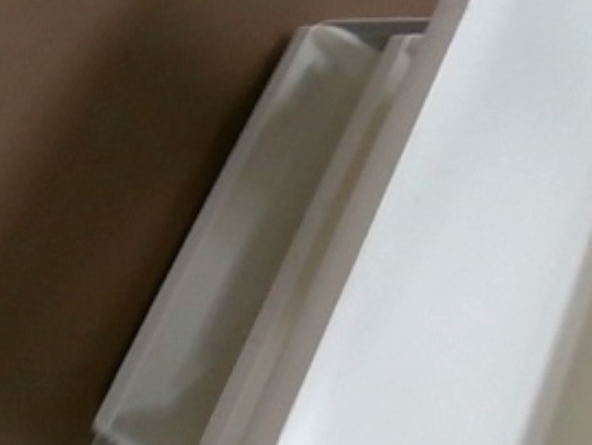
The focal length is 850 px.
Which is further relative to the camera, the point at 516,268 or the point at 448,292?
the point at 516,268

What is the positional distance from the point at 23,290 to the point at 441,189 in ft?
0.710

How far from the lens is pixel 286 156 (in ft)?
1.617

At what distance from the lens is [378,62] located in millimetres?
495

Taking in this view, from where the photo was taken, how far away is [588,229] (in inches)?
14.77

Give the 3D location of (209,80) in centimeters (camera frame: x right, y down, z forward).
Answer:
(-4.8, -7.9, 46.9)

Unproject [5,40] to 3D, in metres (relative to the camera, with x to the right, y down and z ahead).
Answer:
(-0.129, -0.081, 0.376)

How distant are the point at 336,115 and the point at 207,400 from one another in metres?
0.182

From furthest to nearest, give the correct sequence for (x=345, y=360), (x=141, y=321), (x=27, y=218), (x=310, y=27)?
(x=310, y=27) → (x=141, y=321) → (x=27, y=218) → (x=345, y=360)

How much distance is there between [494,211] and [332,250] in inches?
3.33

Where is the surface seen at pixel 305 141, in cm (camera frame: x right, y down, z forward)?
(0.6, -4.8, 50.1)

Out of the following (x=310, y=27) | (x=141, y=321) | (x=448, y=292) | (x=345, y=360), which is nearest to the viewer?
(x=345, y=360)

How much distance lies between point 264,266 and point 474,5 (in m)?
0.235

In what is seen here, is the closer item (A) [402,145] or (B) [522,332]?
(A) [402,145]

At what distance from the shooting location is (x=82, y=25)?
40.4 centimetres

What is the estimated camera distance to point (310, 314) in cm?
25.0

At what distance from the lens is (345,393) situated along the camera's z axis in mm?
260

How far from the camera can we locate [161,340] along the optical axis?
44.7 centimetres

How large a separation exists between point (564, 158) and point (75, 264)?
236 millimetres

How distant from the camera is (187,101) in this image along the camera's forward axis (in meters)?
0.459

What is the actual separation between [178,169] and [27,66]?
10.5 centimetres

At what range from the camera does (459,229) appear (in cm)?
29.7

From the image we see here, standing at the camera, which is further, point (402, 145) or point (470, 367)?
point (470, 367)
